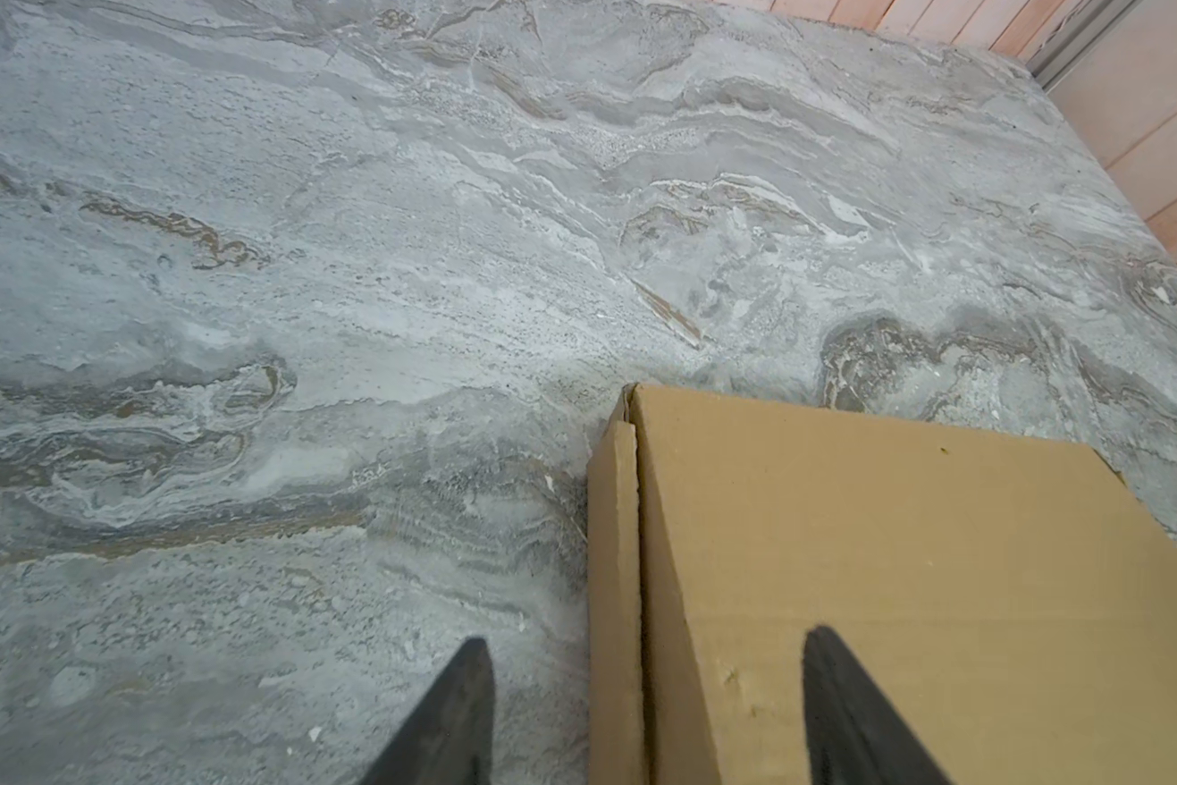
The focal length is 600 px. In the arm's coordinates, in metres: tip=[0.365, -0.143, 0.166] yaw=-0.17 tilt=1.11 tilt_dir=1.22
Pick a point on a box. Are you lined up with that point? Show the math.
Box: pixel (1097, 701)
Going straight down, the gripper lands at: (493, 732)
Gap right in the image: about 0.186 m
Gap up in the image: about 0.005 m
Image right, in the arm's axes = (cos(yaw), sin(yaw)) = (cos(-0.17), sin(-0.17)) = (0.986, -0.169)
Image up, in the arm's axes = (-sin(yaw), cos(yaw)) = (0.169, 0.986)
Move = gap right * image right + gap up * image up = 0.186 * (0.986, -0.169) + 0.005 * (0.169, 0.986) = (0.184, -0.027) m
Target = tip + move = (0.365, -0.143) + (0.184, -0.027) = (0.549, -0.170) m
Length of the move = sqrt(0.184^2 + (-0.027)^2) = 0.186 m
Lined up (within 0.02 m)? 0.186 >= 0.02, so no
